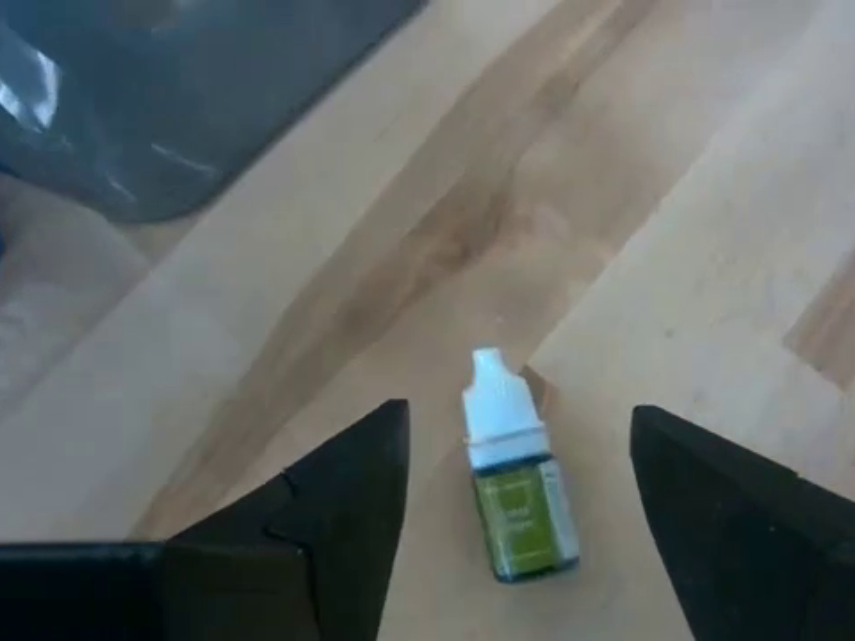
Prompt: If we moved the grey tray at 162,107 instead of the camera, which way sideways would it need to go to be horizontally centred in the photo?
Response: right

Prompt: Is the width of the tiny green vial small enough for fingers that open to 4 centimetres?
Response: yes

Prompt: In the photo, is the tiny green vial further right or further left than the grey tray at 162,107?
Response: right

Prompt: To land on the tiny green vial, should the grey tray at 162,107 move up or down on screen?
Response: down

